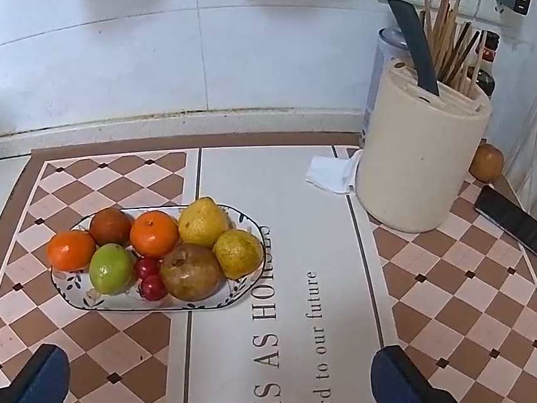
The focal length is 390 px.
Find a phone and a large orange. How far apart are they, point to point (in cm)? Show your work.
Phone: pixel (503, 212), depth ≈ 50.0 cm
Large orange: pixel (153, 231), depth ≈ 46.2 cm
Difference in the image plane ≈ 54.2 cm
Depth difference = 50.0 − 46.2 = 3.8 cm
Straight-line distance = √(difference in the image plane² + depth difference²) = √(54.2² + 3.8²) = 54.3 cm
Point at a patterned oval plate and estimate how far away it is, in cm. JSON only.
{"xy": [73, 288], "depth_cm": 46.2}
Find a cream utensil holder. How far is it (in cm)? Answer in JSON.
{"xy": [424, 138], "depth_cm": 38.6}
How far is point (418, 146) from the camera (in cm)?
39.7
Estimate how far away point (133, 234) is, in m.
0.468
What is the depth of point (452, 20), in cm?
33.0
